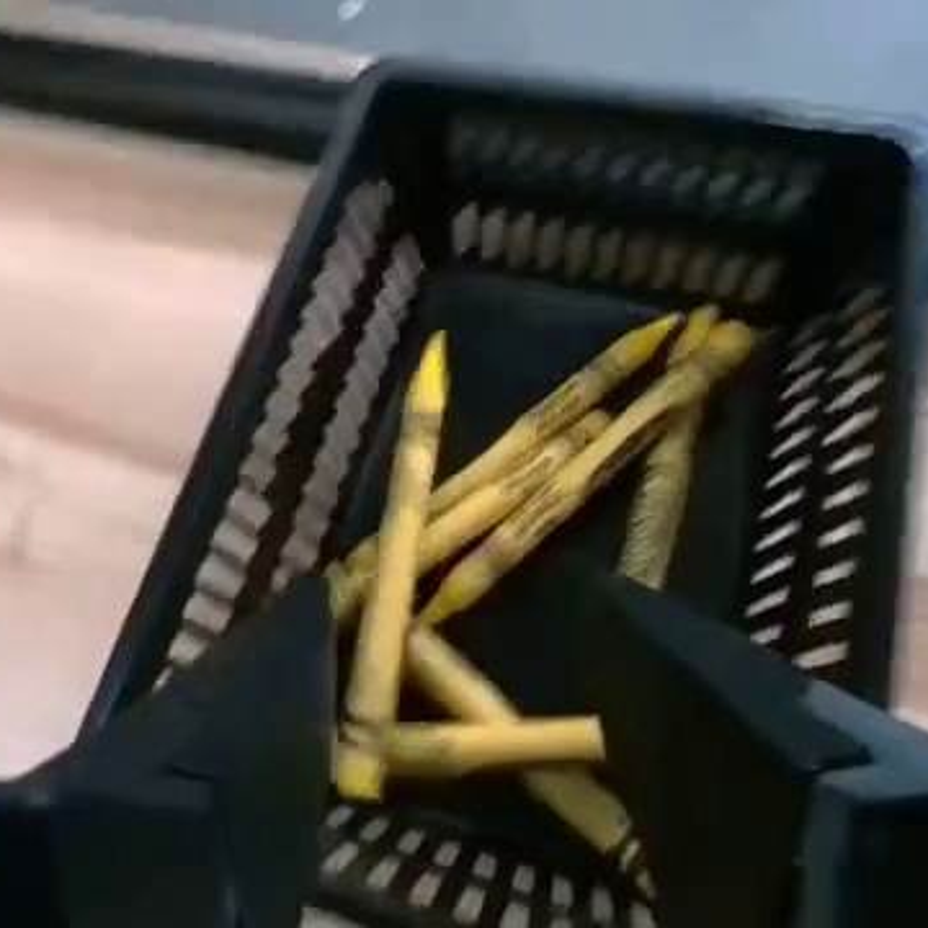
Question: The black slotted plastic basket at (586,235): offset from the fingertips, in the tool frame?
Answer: right: 33 mm; up: 37 mm; forward: 101 mm

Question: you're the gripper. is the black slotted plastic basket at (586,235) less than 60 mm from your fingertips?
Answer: no

